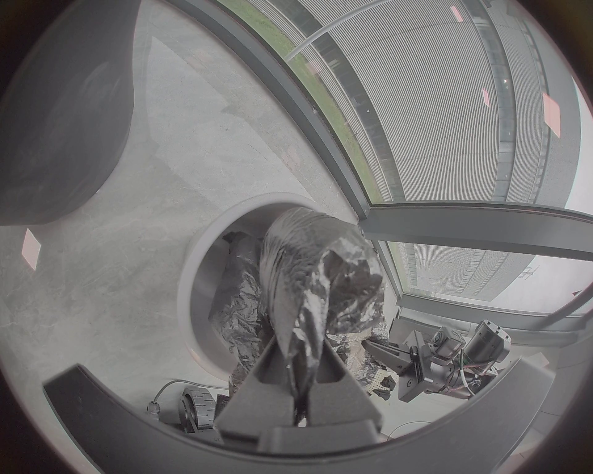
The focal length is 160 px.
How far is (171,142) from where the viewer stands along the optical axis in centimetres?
24.5

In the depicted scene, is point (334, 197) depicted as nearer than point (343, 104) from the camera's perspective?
No

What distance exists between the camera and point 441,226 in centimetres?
48.4

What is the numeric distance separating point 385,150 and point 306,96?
32.7cm

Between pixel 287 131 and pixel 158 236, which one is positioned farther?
pixel 287 131

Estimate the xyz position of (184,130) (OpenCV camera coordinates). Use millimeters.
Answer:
(-241, -229, 258)

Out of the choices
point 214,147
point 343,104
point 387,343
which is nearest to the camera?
point 387,343

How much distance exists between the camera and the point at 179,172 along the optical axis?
267mm

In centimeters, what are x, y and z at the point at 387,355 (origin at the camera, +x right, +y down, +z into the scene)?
(11.6, 15.0, 16.0)

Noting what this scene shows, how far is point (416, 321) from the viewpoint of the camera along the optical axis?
1.527 metres

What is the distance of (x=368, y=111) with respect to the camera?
390mm

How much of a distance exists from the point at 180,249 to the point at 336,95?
0.599m

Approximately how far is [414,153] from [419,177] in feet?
0.354

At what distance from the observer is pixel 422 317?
4.922 feet

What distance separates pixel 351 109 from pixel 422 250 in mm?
947

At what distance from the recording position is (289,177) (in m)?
0.464

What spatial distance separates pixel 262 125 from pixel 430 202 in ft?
2.284

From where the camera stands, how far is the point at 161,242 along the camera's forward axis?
0.845ft

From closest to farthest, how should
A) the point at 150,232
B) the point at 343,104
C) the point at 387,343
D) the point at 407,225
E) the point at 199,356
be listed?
1. the point at 199,356
2. the point at 387,343
3. the point at 150,232
4. the point at 343,104
5. the point at 407,225

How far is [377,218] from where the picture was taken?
697 millimetres

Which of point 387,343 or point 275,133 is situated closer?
point 387,343

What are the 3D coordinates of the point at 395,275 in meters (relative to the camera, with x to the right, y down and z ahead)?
(0.843, 0.317, 1.233)

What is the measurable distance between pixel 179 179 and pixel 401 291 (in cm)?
202.1
